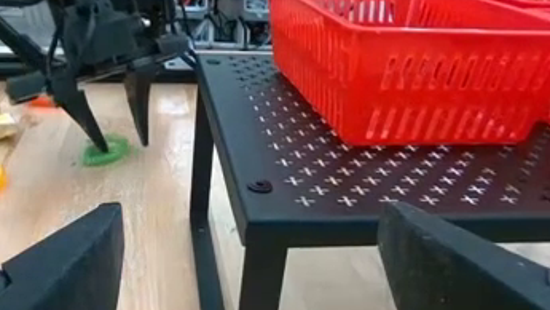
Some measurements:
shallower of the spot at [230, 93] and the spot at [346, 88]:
spot at [346, 88]
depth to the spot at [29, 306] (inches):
2.4
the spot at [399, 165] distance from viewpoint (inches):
9.0
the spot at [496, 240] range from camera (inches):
7.9
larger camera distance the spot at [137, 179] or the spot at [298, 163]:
spot at [137, 179]
